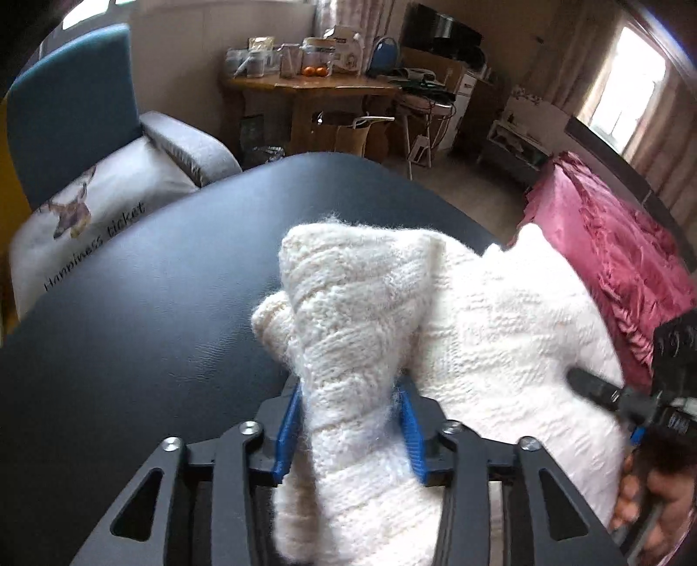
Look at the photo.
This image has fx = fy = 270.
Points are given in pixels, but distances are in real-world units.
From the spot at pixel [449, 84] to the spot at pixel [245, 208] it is 179.3 centimetres.
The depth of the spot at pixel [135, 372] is 14.3 centimetres.
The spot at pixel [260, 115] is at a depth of 87.2 centimetres.
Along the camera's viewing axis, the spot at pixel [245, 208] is 25.1 centimetres out.
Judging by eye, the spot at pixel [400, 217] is 27.5 centimetres from the camera.
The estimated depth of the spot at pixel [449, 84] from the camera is 119.6 centimetres.
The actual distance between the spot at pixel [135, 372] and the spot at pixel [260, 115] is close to 112.6 centimetres.
